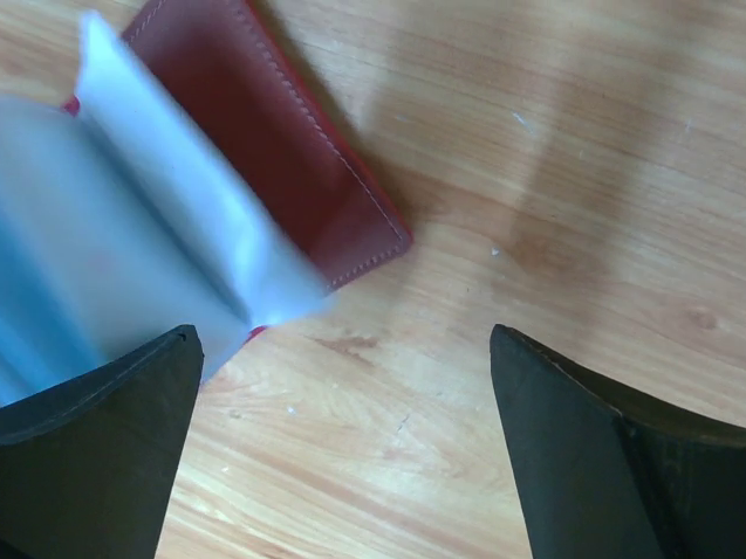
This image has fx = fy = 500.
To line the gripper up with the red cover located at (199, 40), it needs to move 3.8 centimeters to the left.
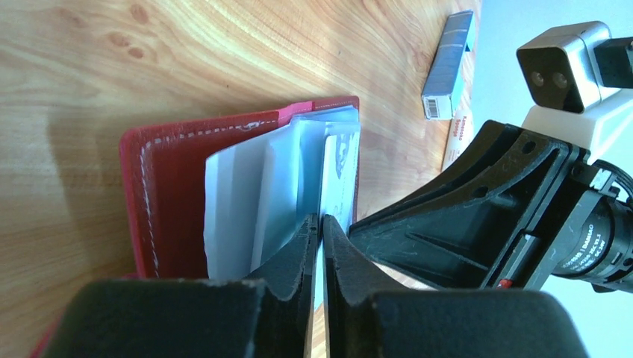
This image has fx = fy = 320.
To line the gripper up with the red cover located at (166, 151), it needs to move 4.7 centimeters to the left.
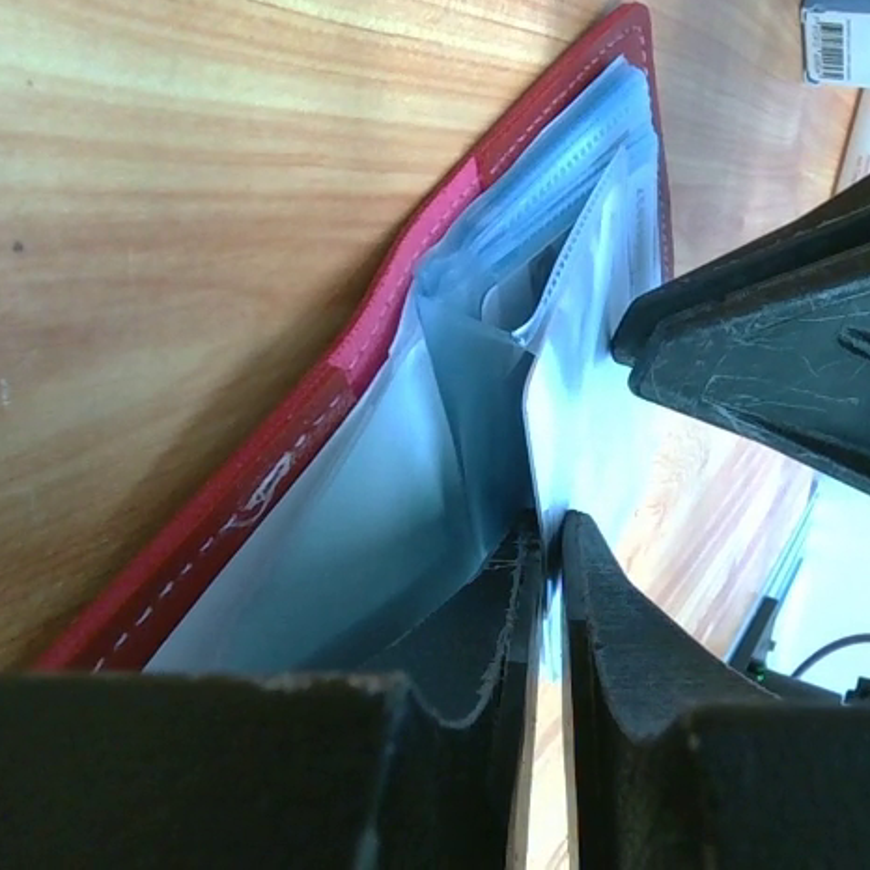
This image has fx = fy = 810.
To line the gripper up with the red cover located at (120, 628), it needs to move 4.2 centimeters to the left.
